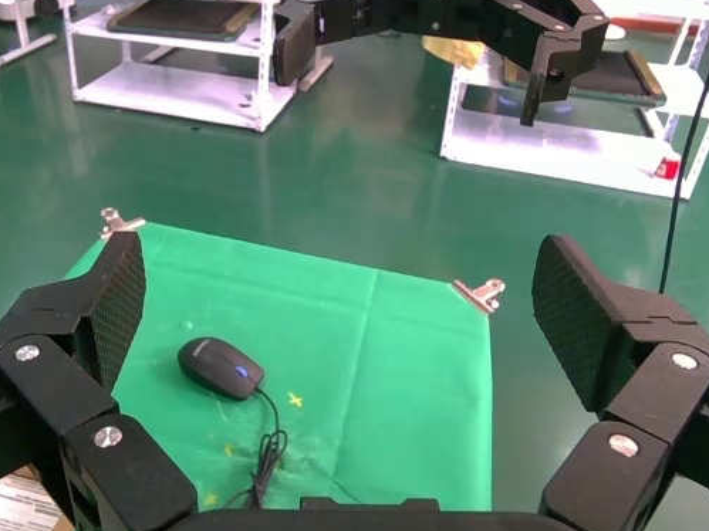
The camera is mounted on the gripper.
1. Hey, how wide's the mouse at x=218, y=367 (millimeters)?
55 millimeters
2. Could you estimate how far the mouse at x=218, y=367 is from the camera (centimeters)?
69.4 centimeters
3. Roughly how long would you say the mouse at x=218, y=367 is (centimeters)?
9.6 centimeters
